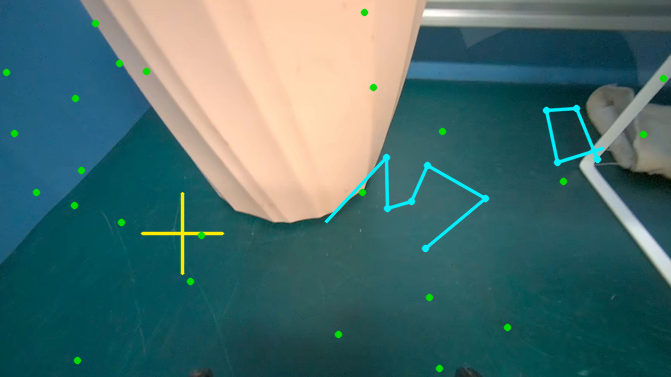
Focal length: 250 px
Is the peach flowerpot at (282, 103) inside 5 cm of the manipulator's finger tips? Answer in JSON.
{"result": false}

